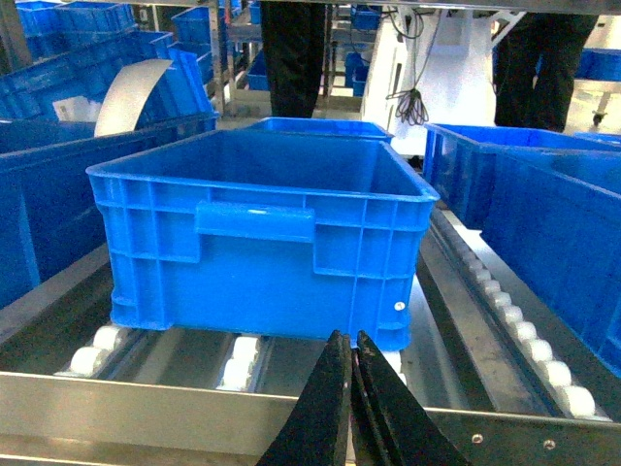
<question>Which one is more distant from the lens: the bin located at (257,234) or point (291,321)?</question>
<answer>Point (291,321) is the farther one.</answer>
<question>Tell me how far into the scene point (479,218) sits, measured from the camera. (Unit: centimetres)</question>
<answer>That's 75.9 centimetres.</answer>
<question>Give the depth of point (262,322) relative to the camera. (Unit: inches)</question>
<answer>Around 15.7 inches.</answer>
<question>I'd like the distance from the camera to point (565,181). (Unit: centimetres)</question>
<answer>47.0 centimetres.</answer>
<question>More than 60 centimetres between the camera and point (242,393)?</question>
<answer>no</answer>
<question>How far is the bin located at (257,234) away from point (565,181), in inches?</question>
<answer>It comes to 15.1 inches.</answer>
